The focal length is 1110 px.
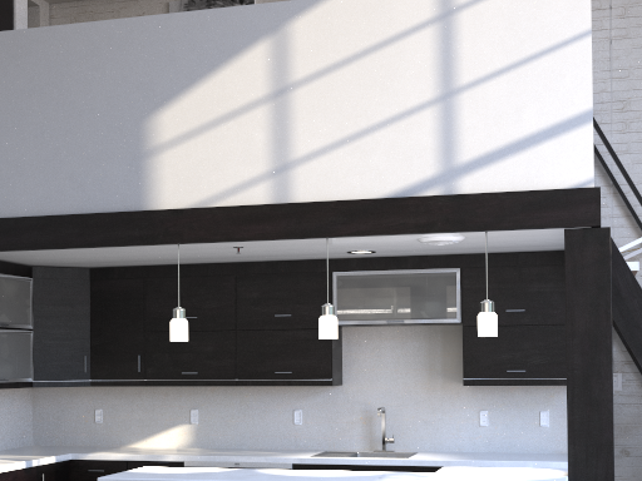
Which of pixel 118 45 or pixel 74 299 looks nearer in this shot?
pixel 118 45

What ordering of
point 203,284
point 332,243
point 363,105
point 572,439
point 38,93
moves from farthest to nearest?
point 203,284 → point 332,243 → point 38,93 → point 363,105 → point 572,439

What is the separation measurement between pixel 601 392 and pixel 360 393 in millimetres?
2877

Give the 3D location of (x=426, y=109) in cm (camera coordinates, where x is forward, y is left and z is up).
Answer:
(591, -55, 67)

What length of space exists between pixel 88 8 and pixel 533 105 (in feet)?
16.2

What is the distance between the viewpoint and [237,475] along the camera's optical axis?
18.4ft

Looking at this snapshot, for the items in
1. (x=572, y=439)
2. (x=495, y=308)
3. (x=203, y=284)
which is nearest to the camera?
(x=572, y=439)

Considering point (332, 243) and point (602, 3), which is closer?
point (332, 243)

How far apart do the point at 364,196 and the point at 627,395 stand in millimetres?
3252

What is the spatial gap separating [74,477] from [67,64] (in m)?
3.14

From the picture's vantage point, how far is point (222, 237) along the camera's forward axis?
6.07 metres

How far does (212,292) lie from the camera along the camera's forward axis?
8179mm

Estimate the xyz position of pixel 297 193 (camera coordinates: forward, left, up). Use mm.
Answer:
(6020, 127, 250)

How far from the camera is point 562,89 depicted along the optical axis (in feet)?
18.9

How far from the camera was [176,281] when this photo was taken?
8.25 m

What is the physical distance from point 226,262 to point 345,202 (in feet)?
8.01

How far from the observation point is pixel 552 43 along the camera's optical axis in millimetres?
5791

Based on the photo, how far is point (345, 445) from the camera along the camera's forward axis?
8163 mm

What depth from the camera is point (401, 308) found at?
7.83 metres

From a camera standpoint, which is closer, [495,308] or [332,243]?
[332,243]

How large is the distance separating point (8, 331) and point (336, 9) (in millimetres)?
3417

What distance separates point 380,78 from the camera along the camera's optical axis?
598 centimetres

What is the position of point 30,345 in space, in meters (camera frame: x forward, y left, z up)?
(8.09, 2.15, -0.77)
